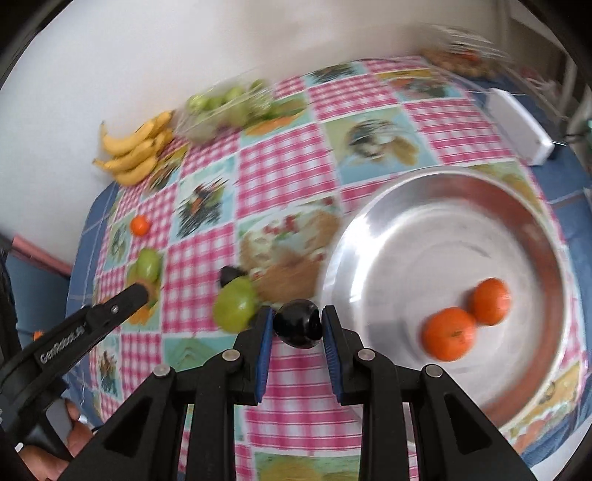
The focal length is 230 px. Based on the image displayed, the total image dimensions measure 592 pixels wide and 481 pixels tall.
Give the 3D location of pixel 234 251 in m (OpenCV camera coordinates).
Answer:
(-0.066, -0.003, 0.245)

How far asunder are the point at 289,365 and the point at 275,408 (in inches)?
1.78

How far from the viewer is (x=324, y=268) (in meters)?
0.170

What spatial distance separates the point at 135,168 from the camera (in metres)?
0.396

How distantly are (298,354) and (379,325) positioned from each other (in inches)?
2.91

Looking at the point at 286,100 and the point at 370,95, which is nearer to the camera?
the point at 370,95

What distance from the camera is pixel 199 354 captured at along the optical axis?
8.48 inches

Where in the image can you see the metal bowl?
[547,237]

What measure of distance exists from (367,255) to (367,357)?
12.1 centimetres

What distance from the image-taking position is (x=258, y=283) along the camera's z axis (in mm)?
222

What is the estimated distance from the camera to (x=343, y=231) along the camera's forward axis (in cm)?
17.4

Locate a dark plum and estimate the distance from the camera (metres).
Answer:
(298,324), 0.110 metres

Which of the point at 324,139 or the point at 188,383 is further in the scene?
the point at 324,139

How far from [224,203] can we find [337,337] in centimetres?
24.2

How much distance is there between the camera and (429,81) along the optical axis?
0.784 feet

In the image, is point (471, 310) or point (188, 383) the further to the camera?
point (471, 310)

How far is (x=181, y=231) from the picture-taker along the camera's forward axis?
11.57 inches

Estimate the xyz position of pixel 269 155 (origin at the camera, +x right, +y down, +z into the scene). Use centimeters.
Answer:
(-3.4, -13.2, 28.1)

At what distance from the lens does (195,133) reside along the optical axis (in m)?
0.311
